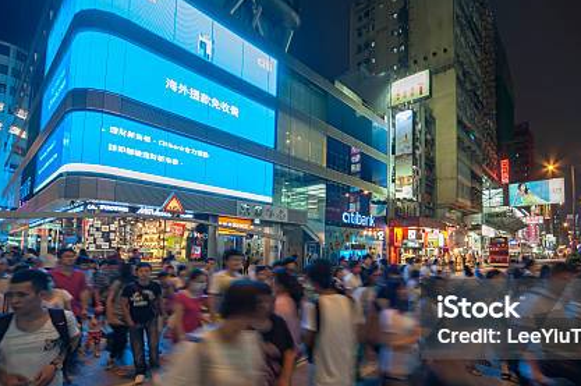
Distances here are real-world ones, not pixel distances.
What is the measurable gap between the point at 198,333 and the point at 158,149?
24.2 meters

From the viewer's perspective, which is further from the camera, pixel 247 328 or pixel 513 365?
pixel 513 365

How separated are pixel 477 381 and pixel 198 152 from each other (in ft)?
87.4

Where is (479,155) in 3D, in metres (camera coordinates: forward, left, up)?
(73.74, -38.97, 7.75)

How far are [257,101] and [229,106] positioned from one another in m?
3.19

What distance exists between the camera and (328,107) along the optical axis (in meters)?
40.9

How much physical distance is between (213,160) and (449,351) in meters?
26.5

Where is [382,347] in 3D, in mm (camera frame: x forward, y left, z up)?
(3853, -995, -1667)

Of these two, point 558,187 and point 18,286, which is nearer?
point 18,286

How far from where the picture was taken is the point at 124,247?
24.6 metres

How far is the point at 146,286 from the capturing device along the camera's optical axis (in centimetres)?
696

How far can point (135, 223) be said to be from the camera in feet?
83.6

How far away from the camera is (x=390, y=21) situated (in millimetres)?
75340

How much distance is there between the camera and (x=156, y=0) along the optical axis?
88.8 feet

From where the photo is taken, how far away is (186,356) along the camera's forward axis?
2.11 m

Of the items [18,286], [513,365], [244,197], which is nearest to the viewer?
[18,286]

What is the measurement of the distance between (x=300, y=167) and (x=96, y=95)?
54.5ft

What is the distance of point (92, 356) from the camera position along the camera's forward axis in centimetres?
829

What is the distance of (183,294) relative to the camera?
5.65 m

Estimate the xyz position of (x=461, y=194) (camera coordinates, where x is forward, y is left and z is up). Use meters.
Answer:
(60.75, -29.09, -0.21)

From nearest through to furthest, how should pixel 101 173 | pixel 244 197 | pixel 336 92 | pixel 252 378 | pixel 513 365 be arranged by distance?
pixel 252 378 → pixel 513 365 → pixel 101 173 → pixel 244 197 → pixel 336 92

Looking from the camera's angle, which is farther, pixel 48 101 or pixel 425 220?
pixel 425 220

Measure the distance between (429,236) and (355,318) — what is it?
4874cm
